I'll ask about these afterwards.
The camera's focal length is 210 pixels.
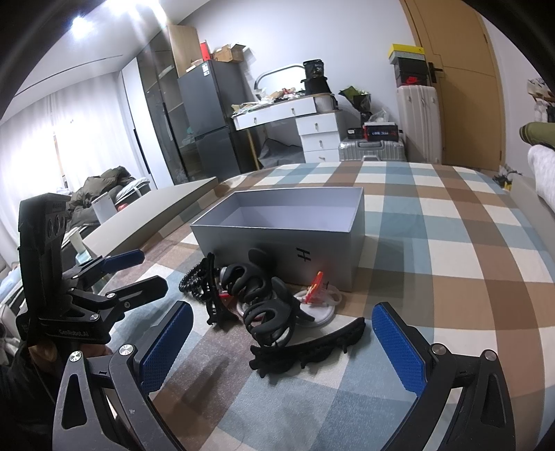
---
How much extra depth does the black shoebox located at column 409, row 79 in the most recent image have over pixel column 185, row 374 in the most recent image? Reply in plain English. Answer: Around 90.3 centimetres, I think.
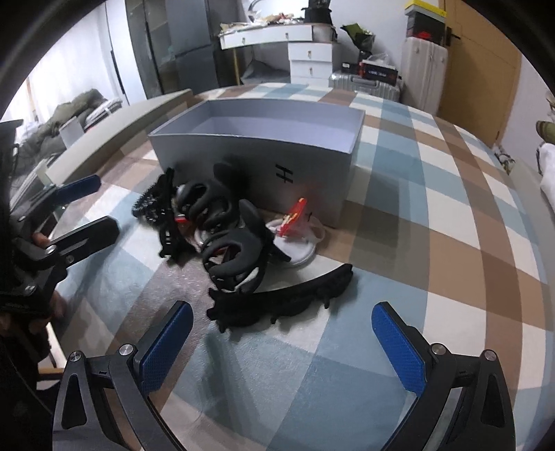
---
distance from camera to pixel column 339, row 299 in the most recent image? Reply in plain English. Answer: Looks like 12.7 centimetres.
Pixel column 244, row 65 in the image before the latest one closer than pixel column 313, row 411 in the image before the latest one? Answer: Nope.
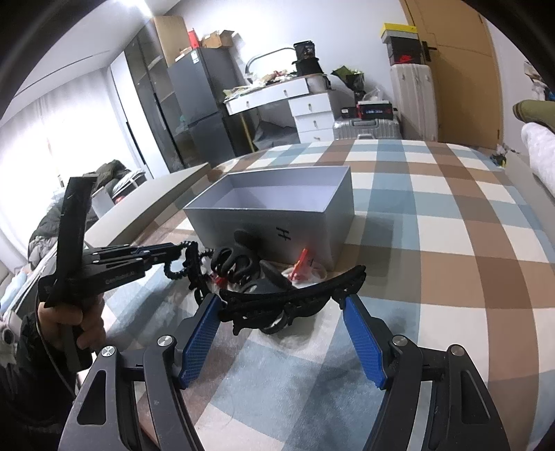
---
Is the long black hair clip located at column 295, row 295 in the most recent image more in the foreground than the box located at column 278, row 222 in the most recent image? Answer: Yep.
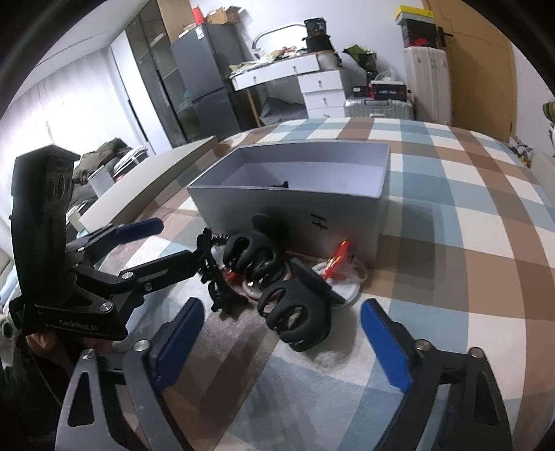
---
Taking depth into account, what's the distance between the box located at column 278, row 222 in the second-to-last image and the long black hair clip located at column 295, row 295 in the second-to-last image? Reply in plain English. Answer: Around 8.3 centimetres, point to point.
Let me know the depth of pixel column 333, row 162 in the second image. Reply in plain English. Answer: 11.5 centimetres, roughly.
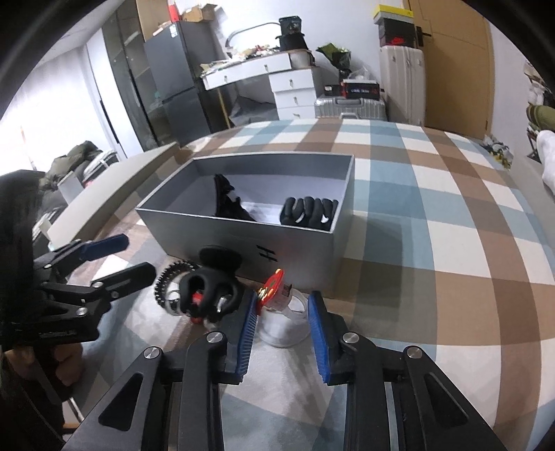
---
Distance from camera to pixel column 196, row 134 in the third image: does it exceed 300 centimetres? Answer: Nope.
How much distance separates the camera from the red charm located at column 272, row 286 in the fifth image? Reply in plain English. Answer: Looks like 11.4 centimetres.
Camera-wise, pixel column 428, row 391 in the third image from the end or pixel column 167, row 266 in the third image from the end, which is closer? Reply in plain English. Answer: Pixel column 428, row 391 in the third image from the end is nearer the lens.
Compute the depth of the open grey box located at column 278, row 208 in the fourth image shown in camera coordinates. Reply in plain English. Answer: I'd say 15.9 centimetres.
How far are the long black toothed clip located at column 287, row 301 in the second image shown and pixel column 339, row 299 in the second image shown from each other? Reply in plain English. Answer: I get 3.3 centimetres.
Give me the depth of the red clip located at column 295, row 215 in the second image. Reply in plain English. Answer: That's 13.7 centimetres.
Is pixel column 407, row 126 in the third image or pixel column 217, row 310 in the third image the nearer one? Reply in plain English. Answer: Pixel column 217, row 310 in the third image.
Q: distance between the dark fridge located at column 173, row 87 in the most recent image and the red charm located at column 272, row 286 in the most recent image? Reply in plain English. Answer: I get 227.3 centimetres.
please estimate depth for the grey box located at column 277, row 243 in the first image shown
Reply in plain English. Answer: Around 19.0 centimetres.
